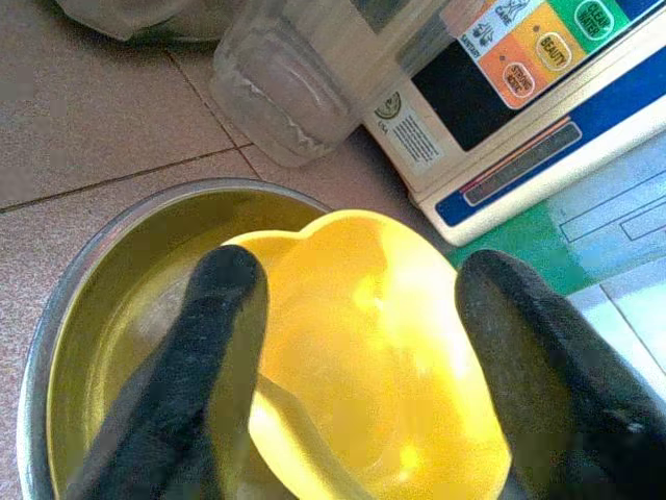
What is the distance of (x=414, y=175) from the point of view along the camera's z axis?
0.267 meters

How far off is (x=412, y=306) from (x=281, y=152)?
0.376 feet

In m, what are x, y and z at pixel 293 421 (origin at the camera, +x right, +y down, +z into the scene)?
(-0.012, 0.048, 0.116)

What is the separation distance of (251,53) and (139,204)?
11.4 cm

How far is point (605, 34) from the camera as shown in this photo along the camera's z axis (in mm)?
192

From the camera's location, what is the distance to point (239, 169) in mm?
219

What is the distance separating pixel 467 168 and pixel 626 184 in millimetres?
80

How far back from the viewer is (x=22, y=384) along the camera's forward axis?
0.120 metres

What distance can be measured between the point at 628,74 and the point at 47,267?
254mm

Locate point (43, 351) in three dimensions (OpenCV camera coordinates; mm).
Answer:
(-81, 28, 115)

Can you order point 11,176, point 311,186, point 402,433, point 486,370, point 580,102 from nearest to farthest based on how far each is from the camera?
point 486,370, point 11,176, point 402,433, point 580,102, point 311,186

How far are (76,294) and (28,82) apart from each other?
10.2cm

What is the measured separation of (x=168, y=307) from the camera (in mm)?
157

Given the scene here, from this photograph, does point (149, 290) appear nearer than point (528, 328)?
No

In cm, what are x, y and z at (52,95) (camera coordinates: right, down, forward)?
(-11.7, -6.3, 17.1)

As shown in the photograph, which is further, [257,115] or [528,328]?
[257,115]

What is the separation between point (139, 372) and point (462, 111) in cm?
22.2

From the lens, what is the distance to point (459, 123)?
0.785 feet

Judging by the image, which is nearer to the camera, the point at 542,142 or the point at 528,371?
the point at 528,371

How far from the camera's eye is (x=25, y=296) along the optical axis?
5.25 inches

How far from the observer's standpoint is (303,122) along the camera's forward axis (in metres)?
0.237

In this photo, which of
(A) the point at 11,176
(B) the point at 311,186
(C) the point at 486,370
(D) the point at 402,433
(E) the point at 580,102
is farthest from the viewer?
(B) the point at 311,186

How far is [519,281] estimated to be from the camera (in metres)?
0.082
